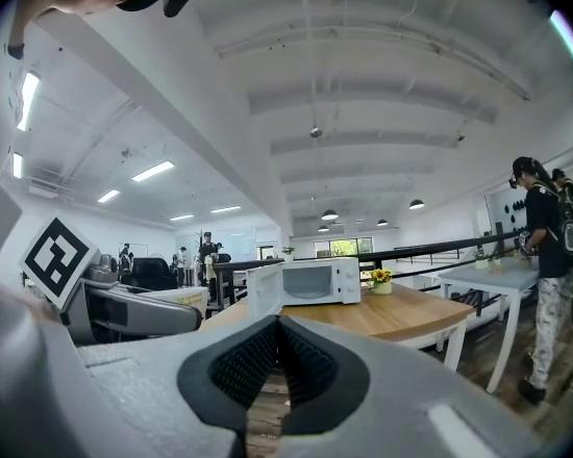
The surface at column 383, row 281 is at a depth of 0.873 metres.
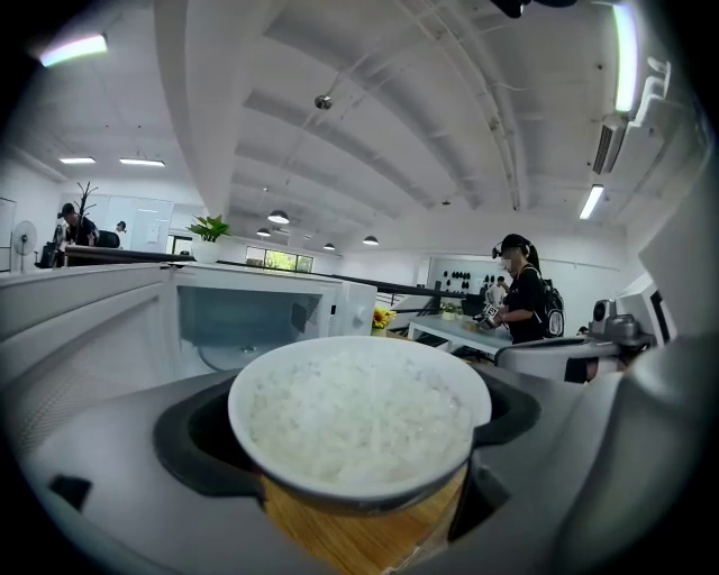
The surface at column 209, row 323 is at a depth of 0.408 metres.
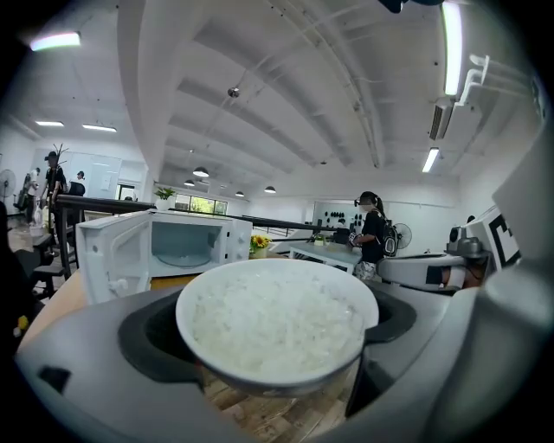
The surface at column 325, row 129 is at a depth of 3.096 metres.
